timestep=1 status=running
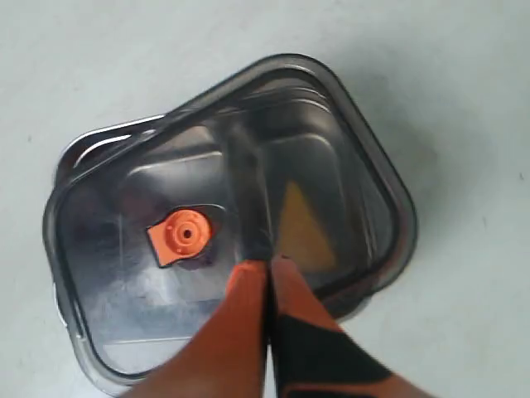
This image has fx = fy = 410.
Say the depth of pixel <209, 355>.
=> 2.8 inches
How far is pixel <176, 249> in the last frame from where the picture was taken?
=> 10.3 inches
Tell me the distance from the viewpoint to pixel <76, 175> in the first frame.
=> 11.6 inches
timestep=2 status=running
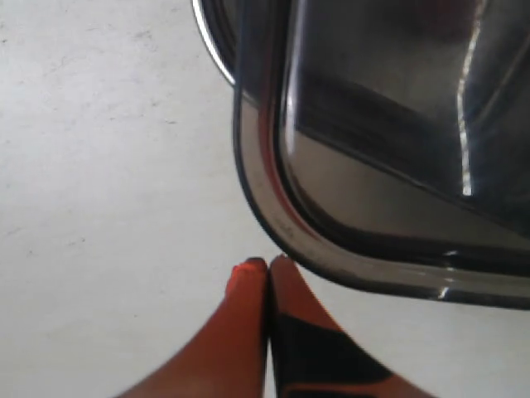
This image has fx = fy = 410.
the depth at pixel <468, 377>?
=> 7.7 inches
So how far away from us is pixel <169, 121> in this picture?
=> 6.5 inches
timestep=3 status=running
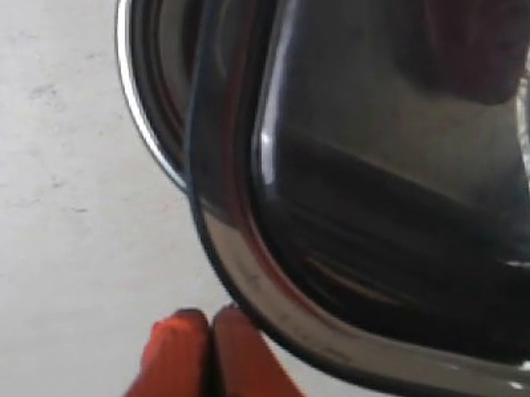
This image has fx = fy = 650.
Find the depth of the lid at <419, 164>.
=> 6.7 inches
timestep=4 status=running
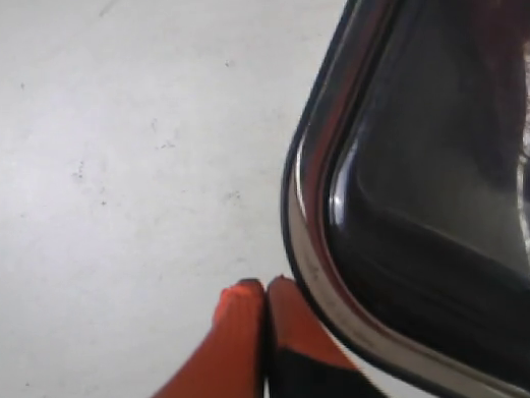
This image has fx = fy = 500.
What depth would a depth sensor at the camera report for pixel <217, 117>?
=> 7.7 inches
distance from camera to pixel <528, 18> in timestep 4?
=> 6.4 inches
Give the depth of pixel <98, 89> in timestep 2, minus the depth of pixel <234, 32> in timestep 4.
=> -1.3 inches
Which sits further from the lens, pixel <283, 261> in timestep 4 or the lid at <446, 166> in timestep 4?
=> pixel <283, 261> in timestep 4
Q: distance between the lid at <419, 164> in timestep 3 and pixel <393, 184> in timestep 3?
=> 0.3 inches
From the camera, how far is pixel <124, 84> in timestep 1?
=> 15.2 inches
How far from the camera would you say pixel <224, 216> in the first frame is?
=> 10.9 inches
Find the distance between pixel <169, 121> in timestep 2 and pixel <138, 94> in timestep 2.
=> 0.6 inches
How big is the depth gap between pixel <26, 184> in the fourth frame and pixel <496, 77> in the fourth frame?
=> 2.0 inches
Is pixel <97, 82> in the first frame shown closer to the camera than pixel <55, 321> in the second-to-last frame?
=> no
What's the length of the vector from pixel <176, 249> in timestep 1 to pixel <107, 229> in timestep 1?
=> 2.4 inches
